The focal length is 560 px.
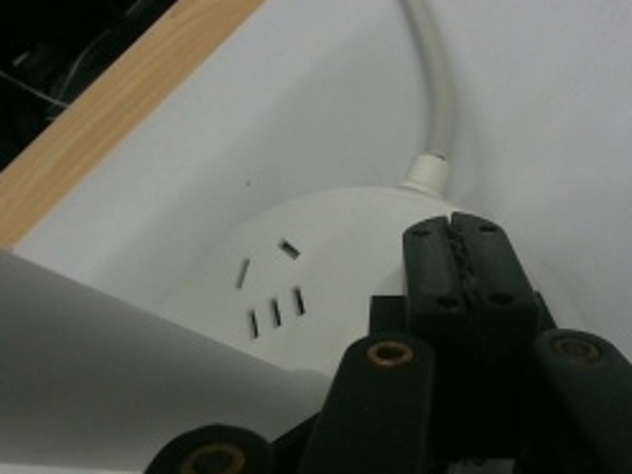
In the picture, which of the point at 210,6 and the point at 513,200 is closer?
the point at 513,200

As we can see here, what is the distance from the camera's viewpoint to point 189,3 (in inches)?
12.60

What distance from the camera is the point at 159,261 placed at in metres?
0.21

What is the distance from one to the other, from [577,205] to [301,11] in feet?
0.48

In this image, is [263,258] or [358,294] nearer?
[358,294]

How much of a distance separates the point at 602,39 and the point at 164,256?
0.16 meters

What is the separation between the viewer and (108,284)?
222mm

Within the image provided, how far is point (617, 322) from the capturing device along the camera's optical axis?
0.385 ft

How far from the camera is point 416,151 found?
168 millimetres

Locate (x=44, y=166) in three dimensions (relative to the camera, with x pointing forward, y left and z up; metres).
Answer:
(0.331, 0.148, 0.039)

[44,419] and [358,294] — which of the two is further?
[358,294]

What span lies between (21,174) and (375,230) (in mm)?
285

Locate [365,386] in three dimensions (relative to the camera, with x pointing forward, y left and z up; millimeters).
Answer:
(65, -6, -18)

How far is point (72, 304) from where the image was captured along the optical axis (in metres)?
0.07

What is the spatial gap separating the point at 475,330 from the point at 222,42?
212 mm

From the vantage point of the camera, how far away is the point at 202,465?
0.190 ft

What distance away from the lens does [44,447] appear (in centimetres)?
7.0
